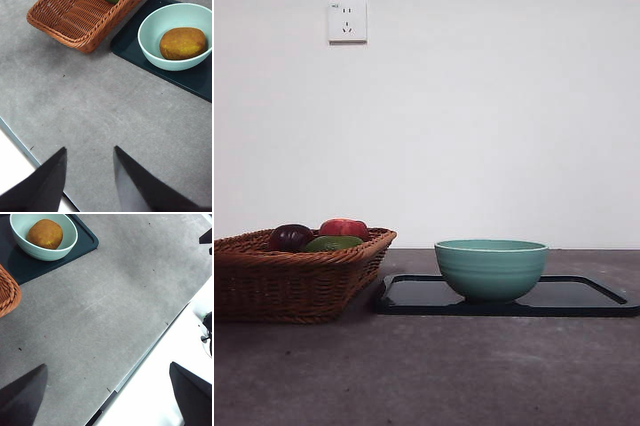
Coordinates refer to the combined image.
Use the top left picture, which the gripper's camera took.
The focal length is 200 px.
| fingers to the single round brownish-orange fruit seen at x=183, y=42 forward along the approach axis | 0.218 metres |
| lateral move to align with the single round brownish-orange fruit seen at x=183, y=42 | right 0.144 metres |
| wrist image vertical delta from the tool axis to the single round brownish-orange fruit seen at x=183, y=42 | up 0.051 metres |
